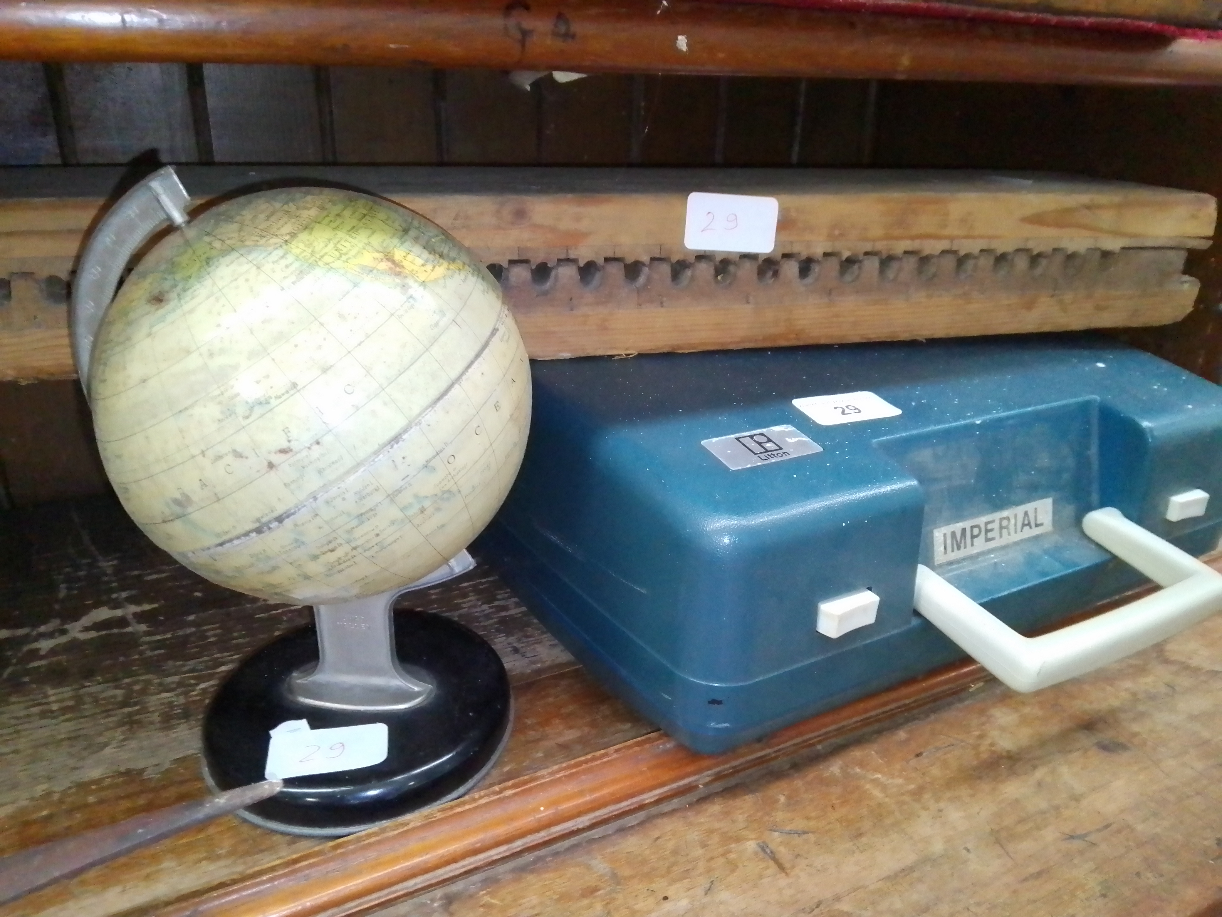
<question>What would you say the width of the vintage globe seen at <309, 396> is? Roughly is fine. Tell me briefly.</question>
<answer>Looks like 14 centimeters.</answer>
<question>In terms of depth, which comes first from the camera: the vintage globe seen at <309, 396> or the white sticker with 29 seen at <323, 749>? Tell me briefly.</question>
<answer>the vintage globe</answer>
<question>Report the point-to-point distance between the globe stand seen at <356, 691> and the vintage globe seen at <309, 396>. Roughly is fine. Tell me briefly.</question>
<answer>Roughly 14 centimeters.</answer>
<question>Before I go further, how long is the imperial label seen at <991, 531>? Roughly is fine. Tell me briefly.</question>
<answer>5 centimeters, roughly.</answer>
